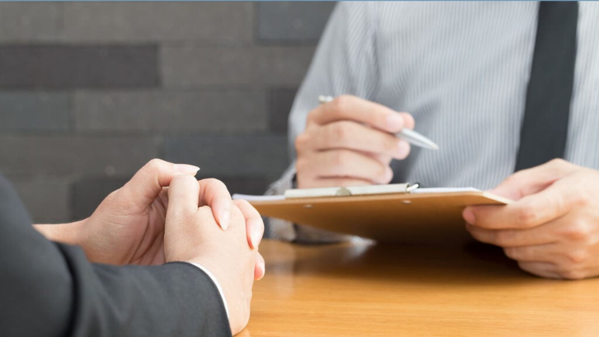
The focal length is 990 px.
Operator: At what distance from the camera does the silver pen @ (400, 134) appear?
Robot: 102.5 cm
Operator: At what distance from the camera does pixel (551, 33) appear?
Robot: 112.0 cm
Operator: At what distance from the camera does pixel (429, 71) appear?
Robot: 129.3 cm
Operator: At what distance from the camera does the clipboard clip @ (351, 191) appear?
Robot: 81.9 cm
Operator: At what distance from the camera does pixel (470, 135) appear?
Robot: 124.1 cm
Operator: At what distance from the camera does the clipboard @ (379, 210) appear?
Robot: 84.1 cm
